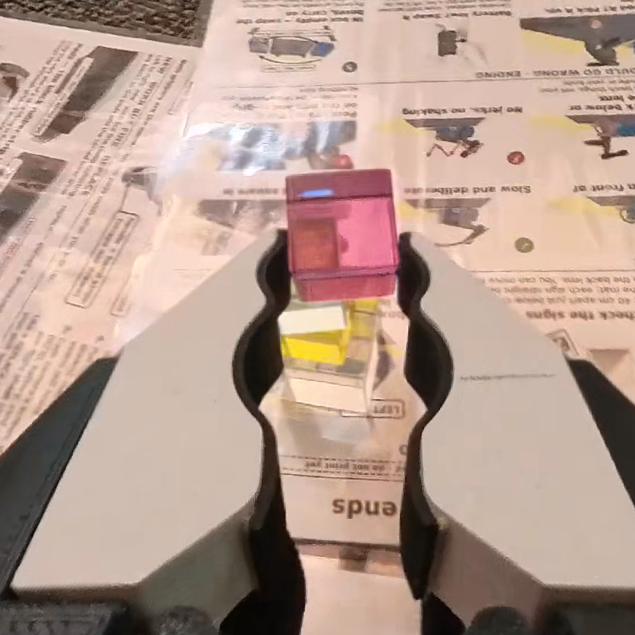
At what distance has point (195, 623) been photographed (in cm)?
6.2

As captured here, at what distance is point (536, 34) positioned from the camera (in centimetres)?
33.6

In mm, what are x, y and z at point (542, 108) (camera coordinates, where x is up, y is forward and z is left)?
(111, 312, -119)

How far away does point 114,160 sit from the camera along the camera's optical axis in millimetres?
334

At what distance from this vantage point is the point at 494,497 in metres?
0.073

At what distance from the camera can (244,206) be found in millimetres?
309

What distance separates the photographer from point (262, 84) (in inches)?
13.64

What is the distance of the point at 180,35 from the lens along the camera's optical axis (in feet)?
1.229

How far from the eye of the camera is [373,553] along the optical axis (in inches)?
8.98

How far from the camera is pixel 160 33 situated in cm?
37.7
